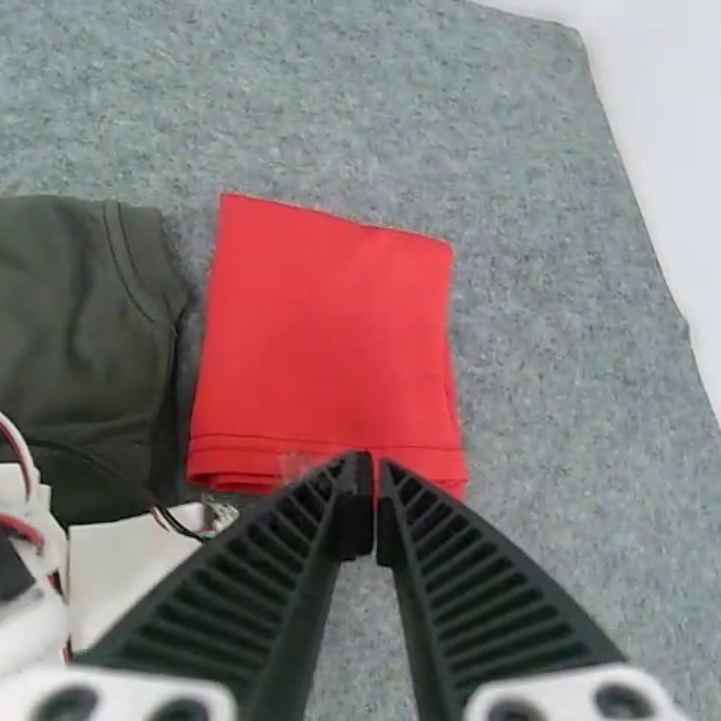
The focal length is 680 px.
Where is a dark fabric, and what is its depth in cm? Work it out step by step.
Position in the image: (56, 293)
Endpoints: (55, 197), (55, 509)
Apparent span = 509 - 197 = 312 px
Actual span: about 14.5 cm
Distance from the camera = focal length * actual span / apparent span = 680 * 14.5 / 312 = 31.6 cm
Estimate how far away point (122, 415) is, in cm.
30.4
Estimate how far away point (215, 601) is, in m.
0.088
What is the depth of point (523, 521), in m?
0.406
